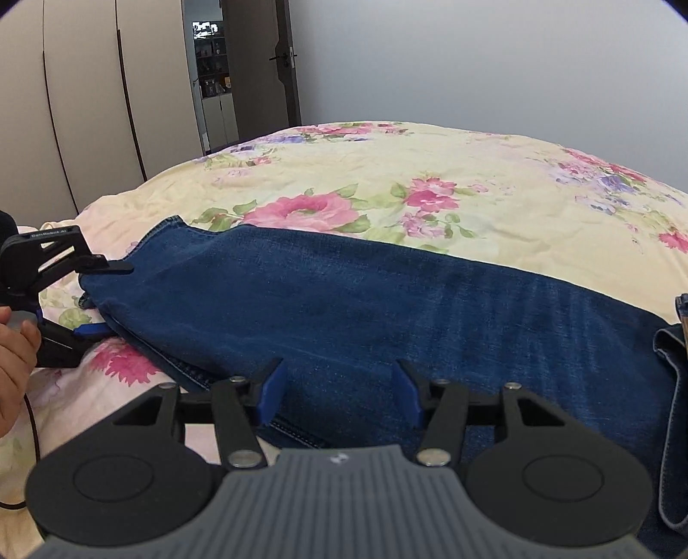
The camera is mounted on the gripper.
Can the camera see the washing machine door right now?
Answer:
no
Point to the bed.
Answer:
(431, 173)
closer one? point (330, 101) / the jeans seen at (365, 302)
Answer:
For point (330, 101) versus the jeans seen at (365, 302), closer to the camera is the jeans seen at (365, 302).
